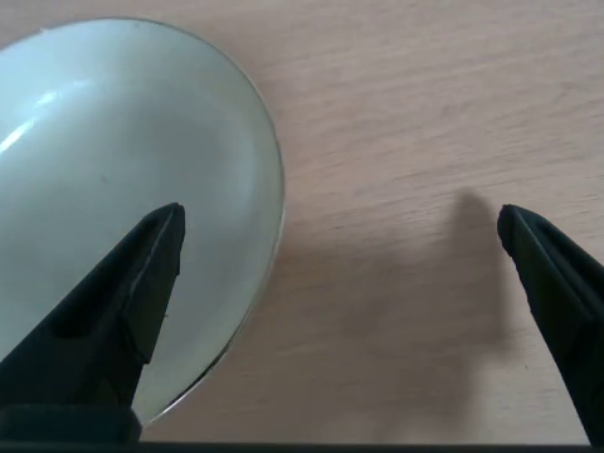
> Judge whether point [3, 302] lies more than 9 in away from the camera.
no
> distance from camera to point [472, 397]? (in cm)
Depth: 11.8 cm.
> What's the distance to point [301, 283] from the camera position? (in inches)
Around 5.4 in.
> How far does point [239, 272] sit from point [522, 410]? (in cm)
I'd say 9.4 cm.
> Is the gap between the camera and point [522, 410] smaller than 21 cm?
yes
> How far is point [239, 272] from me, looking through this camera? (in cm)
Looks like 13.7 cm.
